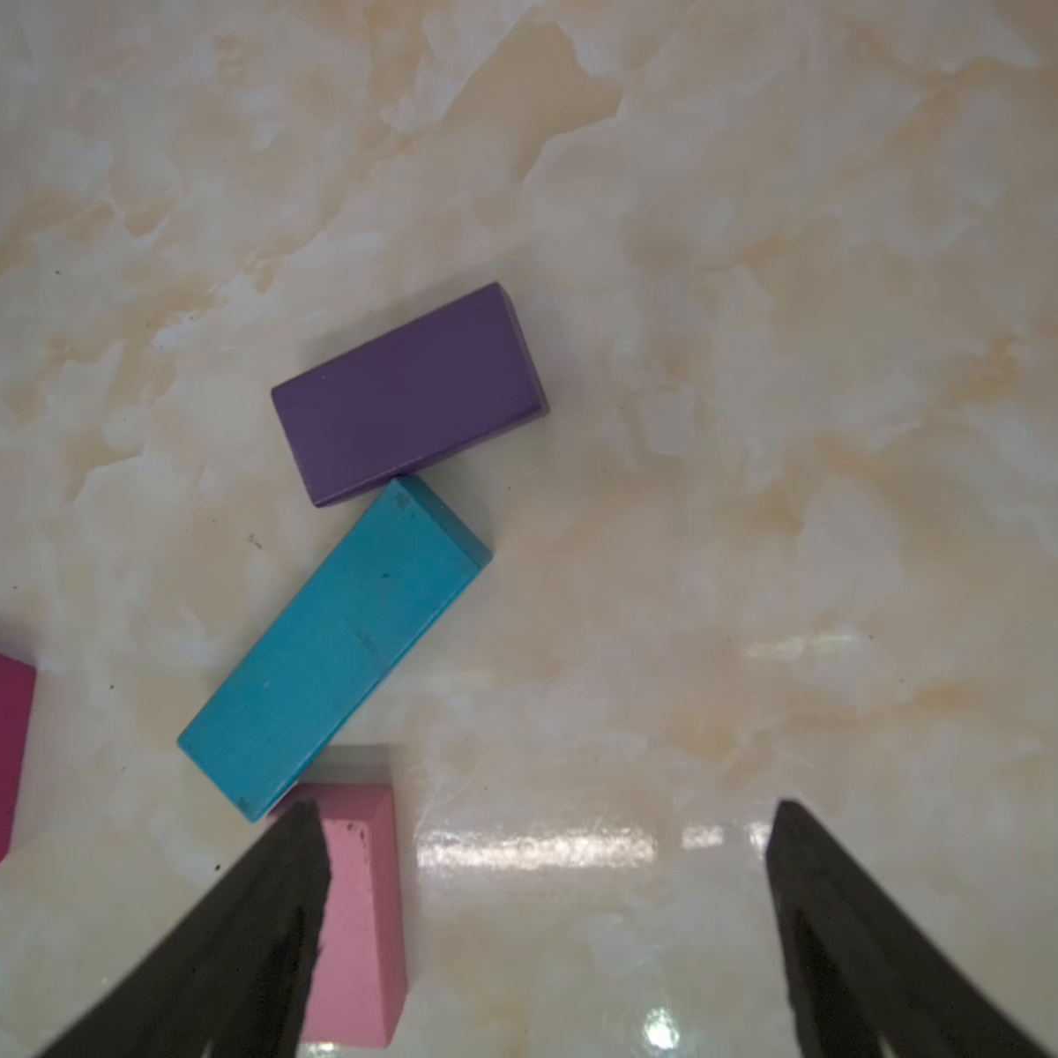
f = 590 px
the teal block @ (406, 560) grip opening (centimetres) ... 3
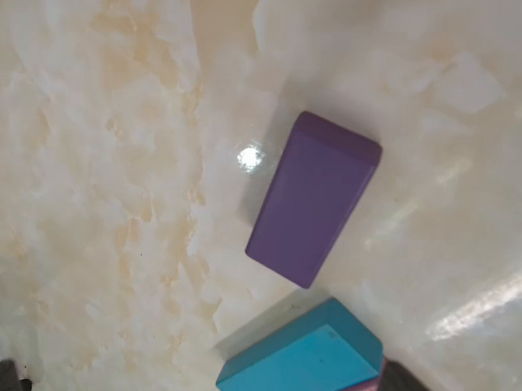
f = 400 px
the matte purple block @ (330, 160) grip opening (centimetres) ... 3
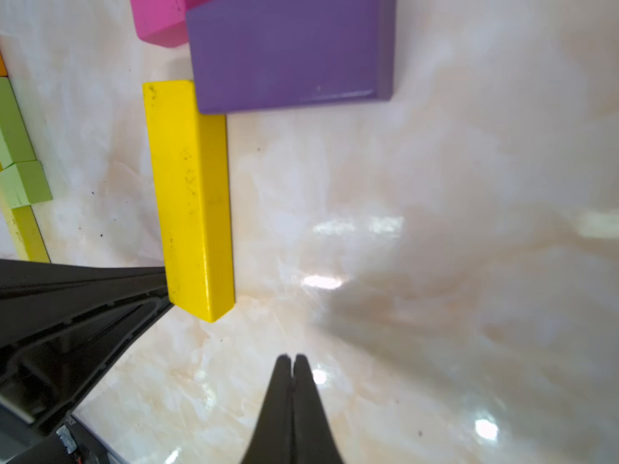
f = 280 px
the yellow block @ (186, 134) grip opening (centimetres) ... 3
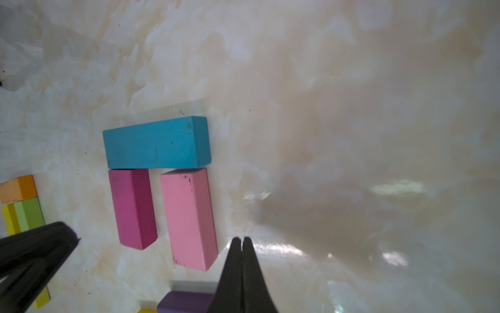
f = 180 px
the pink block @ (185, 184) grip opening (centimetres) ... 3
